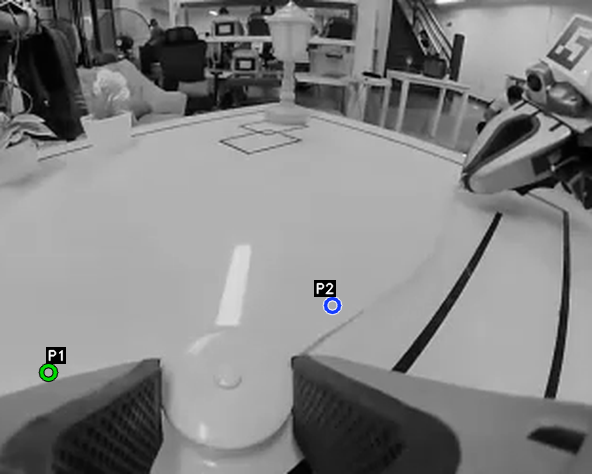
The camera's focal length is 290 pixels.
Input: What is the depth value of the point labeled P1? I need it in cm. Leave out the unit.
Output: 9.8
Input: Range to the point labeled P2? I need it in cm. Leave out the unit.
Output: 16.6
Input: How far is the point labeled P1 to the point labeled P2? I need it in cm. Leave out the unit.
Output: 15.3
